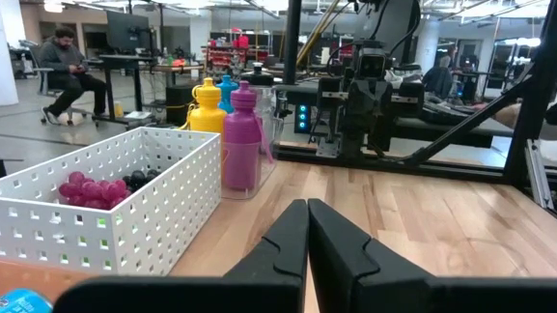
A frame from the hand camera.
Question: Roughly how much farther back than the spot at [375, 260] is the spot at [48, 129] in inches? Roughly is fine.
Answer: 157

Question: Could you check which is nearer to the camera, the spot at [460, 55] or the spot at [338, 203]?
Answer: spot at [338, 203]

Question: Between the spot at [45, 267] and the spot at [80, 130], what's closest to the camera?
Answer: spot at [45, 267]

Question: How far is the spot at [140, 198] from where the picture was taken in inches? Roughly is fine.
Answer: 11

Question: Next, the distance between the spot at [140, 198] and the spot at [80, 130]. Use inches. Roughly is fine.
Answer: 178

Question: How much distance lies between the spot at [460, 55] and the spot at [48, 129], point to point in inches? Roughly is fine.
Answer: 232

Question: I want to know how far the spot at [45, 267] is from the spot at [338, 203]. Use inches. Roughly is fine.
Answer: 17

